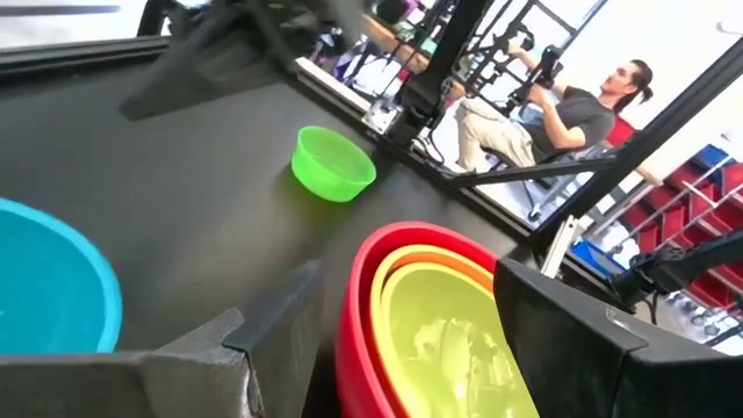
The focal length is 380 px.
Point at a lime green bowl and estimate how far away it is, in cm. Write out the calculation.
Position in the image: (331, 178)
Opposite edges: (297, 146), (365, 186)
Size in pixels = √((365 − 297)² + (186 − 146)²) = 79 px
Physical size ≈ 10.1 cm
Distance = focal length × physical size / size in pixels = 380 × 10.1 / 79 = 48.6 cm
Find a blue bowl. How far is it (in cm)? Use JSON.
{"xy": [60, 295], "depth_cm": 21.4}
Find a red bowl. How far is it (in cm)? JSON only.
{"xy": [365, 388], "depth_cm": 20.3}
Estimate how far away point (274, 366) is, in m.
0.07
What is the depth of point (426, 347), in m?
0.34
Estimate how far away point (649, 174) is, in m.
2.84
